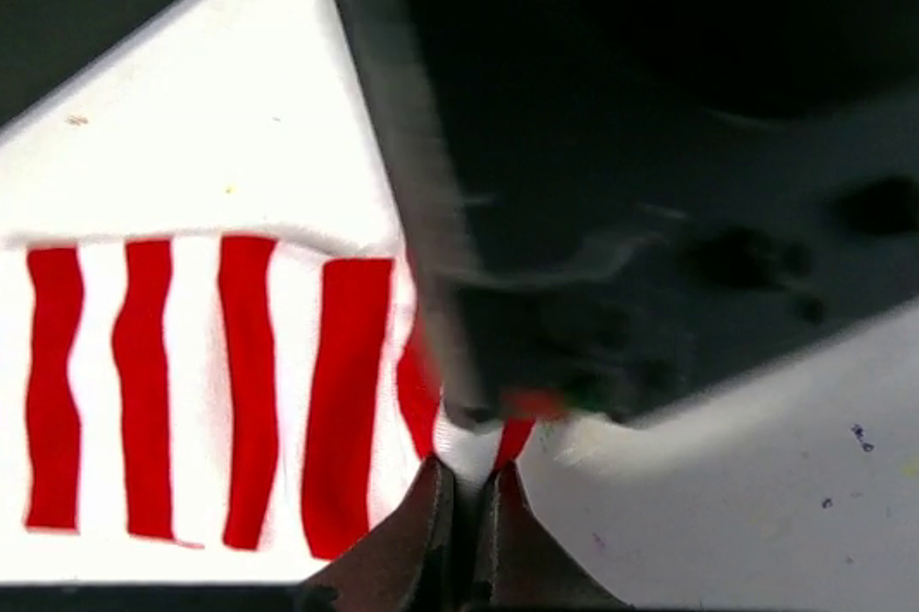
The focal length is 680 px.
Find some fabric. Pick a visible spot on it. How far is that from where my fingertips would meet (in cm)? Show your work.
Where the fingertips would meet: at (479, 471), depth ≈ 14.9 cm
Fabric: at (223, 390), depth ≈ 17.4 cm
Ahead = object depth − fingertip depth = 17.4 − 14.9 = 2.5 cm
Right of the fingertips ≈ -6.7 cm
Down from the fingertips ≈ -1.8 cm
Straight-line distance = √(ahead² + right² + down²) = √(2.5² + (-6.7)² + (-1.8)²) = 7.4 cm
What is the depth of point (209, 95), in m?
0.186
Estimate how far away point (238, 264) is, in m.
0.175
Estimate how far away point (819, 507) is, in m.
0.150
